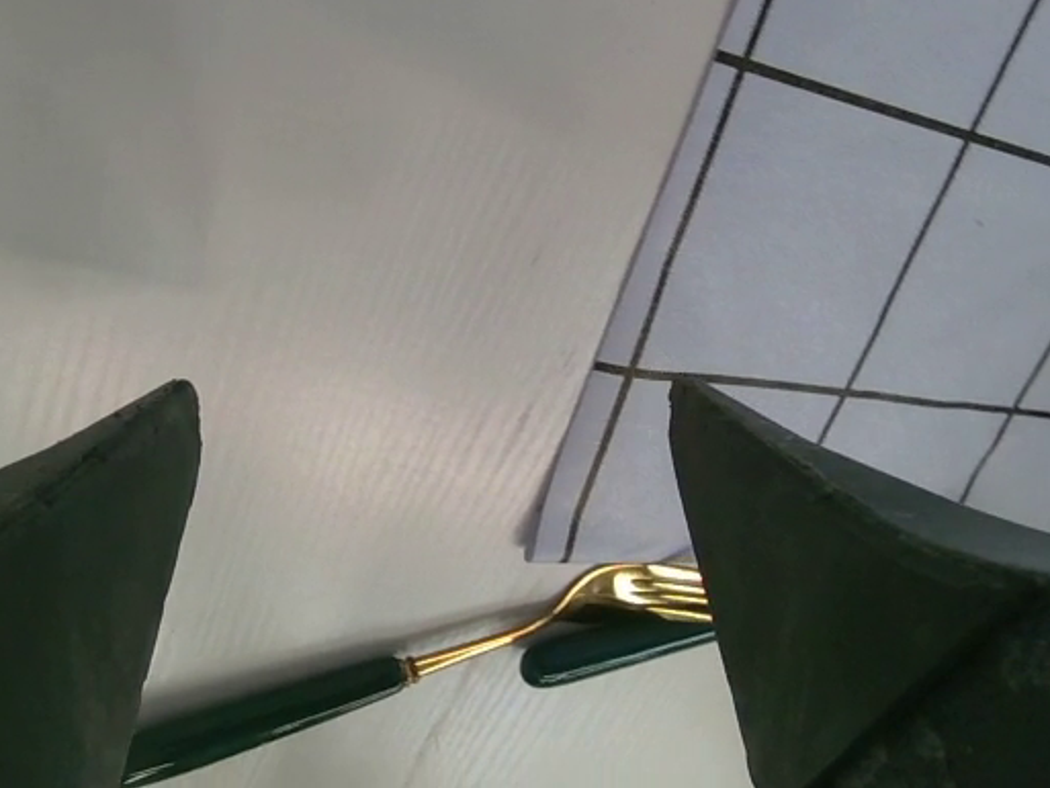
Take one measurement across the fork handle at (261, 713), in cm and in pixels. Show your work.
Real size: about 1.3 cm
Edges: (255, 693), (270, 740)
Size in the image = sqrt((270 - 255)^2 + (740 - 693)^2) = 49 px
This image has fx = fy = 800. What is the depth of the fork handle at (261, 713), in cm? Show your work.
Depth = focal length * real size / size in the image = 800 * 1.3 / 49 = 21.2 cm
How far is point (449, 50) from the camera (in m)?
0.17
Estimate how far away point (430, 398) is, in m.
0.20
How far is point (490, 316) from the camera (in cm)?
19.7
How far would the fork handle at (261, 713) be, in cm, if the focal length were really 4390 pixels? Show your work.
Depth = focal length * real size / size in the image = 4390 * 1.3 / 49 = 116.5 cm
